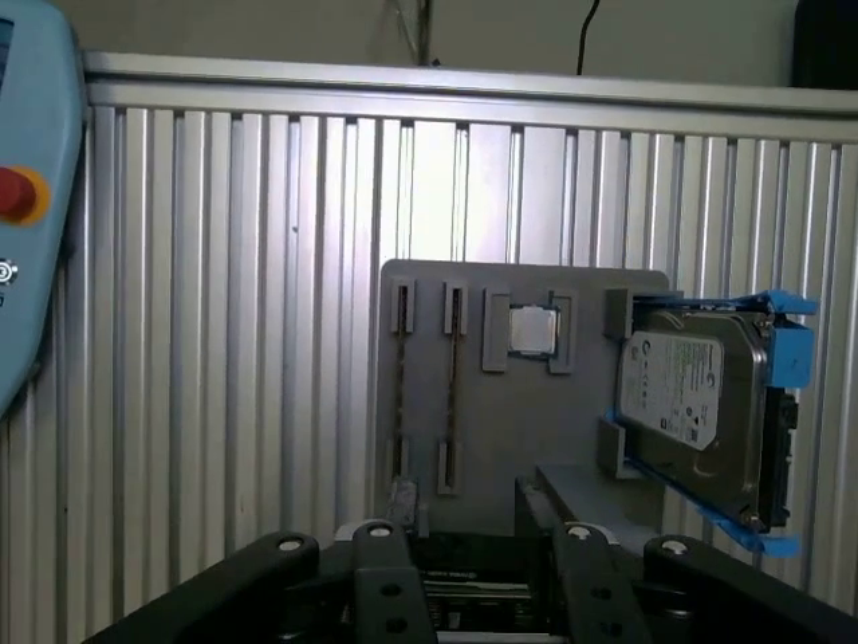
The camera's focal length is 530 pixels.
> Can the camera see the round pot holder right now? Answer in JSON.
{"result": false}
> Quick check: width of the square chip (cm)? Answer in JSON.
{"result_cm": 3.1}
> The ram @ column 452, row 387 is how far from the camera (cm)? Answer in JSON.
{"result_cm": 37.2}
> Can you see the grey holder? Answer in JSON.
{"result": true}
